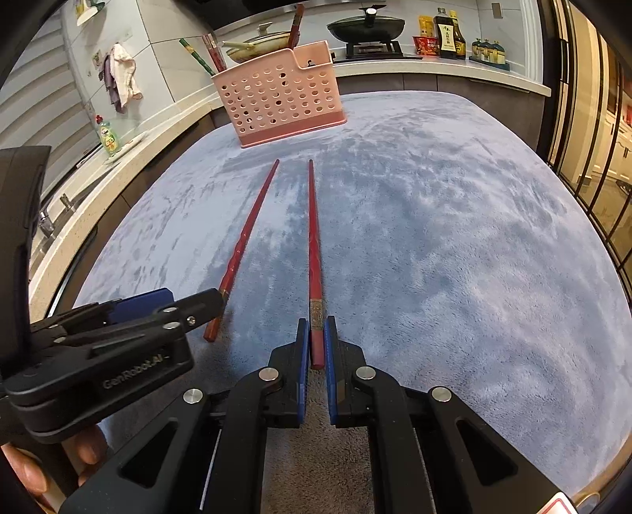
<question>How far would I have to move to get from the spot at 294,320 to the spot at 174,261 in a straight line? [meters] Format: JSON</question>
<answer>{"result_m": 0.16}</answer>
<question>Which one is closer to the lens, the spot at 168,84 or the spot at 345,213, in this image? Format: JSON</question>
<answer>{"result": "spot at 345,213"}</answer>
<question>Tell me whether the spot at 213,295 is closer to the camera than the spot at 278,282. Format: JSON</question>
<answer>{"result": true}</answer>
<question>Who's closer to the camera, the spot at 294,320 or the spot at 174,261? Format: JSON</question>
<answer>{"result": "spot at 294,320"}</answer>
<question>what's the real distance the spot at 345,213 to the spot at 458,277
[meters] Format: JSON</question>
<answer>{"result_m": 0.10}</answer>
<question>what depth is the spot at 458,277 at
[meters] Format: JSON</question>
<answer>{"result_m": 0.14}</answer>
<question>How far would I have to move to get from the spot at 168,84 to the spot at 213,295 in a straight line? [meters] Format: JSON</question>
<answer>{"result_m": 0.98}</answer>
